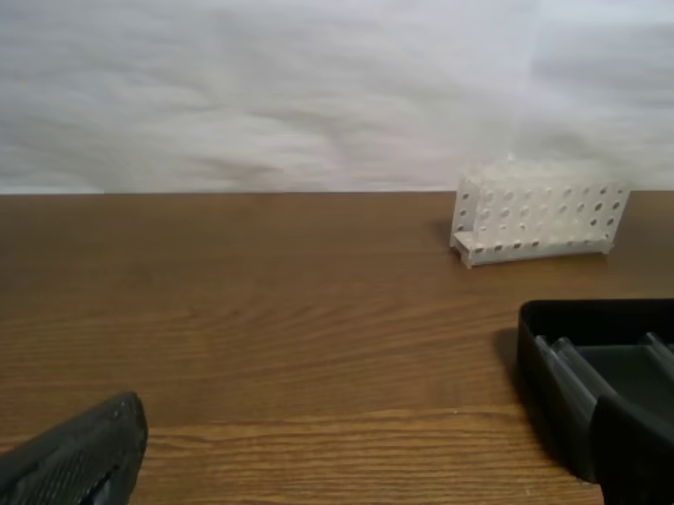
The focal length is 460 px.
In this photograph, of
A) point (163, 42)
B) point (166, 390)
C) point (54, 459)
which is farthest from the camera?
point (163, 42)

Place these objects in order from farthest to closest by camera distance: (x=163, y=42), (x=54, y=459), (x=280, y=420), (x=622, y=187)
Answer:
(x=163, y=42)
(x=622, y=187)
(x=280, y=420)
(x=54, y=459)

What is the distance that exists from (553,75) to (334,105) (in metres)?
0.286

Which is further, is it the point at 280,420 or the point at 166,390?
the point at 166,390

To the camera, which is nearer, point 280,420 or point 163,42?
point 280,420

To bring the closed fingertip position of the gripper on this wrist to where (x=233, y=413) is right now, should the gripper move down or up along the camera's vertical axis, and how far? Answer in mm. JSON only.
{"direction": "down", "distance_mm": 72}

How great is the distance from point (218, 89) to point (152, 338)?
0.330 metres

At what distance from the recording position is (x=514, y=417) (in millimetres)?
303

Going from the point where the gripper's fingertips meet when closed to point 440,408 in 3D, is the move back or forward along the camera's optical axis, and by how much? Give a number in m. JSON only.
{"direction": "forward", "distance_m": 0.213}

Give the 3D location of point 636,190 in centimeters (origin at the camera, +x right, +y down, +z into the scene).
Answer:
(45.4, -9.5, 65.6)

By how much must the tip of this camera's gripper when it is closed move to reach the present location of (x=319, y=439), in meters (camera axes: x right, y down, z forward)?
(-0.017, 0.083, 0.193)

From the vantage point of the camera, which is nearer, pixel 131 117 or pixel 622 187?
pixel 622 187

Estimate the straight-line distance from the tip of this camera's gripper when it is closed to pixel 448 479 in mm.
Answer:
204

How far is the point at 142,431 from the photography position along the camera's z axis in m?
0.101

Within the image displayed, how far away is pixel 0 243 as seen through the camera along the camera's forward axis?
50.3 cm

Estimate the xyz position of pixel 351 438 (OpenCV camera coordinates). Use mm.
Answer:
(10, 119, 290)

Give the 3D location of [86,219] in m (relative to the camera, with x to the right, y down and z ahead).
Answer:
(-0.294, -0.039, 0.553)

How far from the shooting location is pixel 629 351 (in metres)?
0.354

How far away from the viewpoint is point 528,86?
57.4 cm

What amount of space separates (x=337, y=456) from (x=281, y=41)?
1.510ft

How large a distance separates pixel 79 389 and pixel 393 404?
0.220 meters

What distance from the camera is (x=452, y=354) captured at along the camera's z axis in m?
0.355

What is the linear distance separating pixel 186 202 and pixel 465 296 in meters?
0.374

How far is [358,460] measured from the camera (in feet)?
0.907

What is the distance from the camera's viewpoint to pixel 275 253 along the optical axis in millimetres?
488

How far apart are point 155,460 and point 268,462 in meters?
0.068

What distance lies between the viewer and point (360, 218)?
560mm
